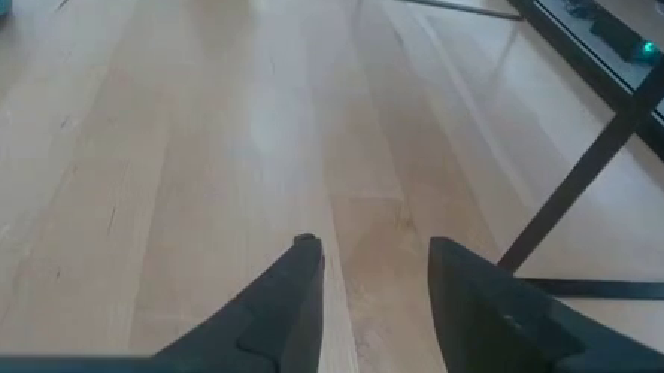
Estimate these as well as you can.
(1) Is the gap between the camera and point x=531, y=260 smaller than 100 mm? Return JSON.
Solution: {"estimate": false}
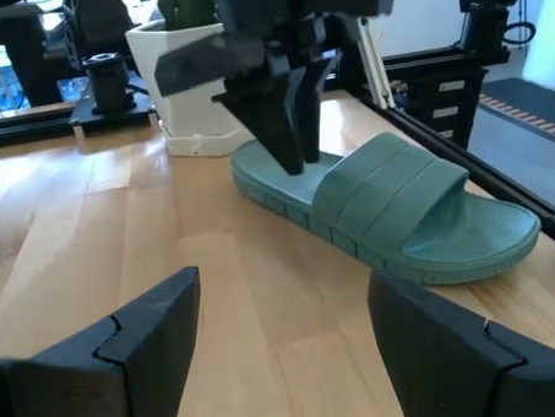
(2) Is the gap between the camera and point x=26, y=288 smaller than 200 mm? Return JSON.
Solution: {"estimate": false}
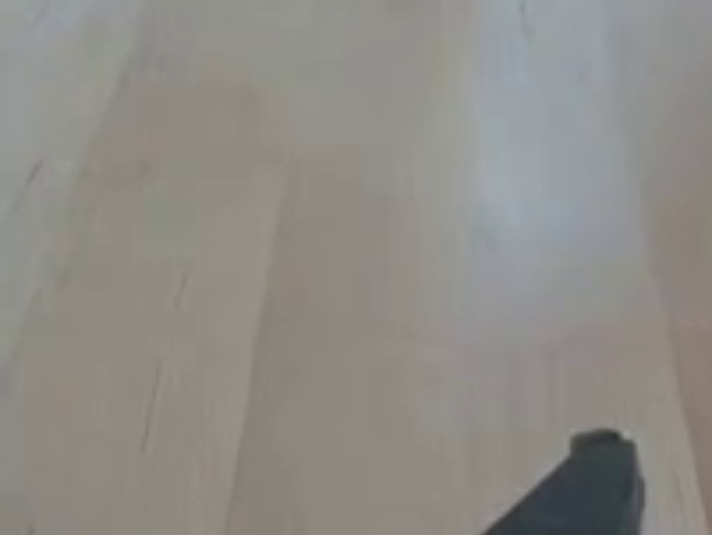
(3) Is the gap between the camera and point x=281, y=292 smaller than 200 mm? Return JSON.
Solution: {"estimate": false}
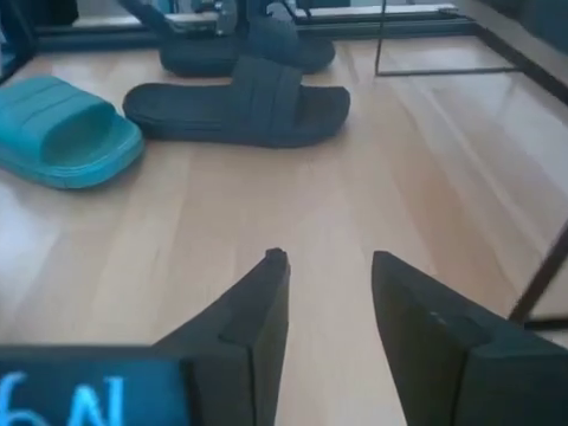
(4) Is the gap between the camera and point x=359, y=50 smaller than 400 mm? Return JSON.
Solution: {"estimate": false}
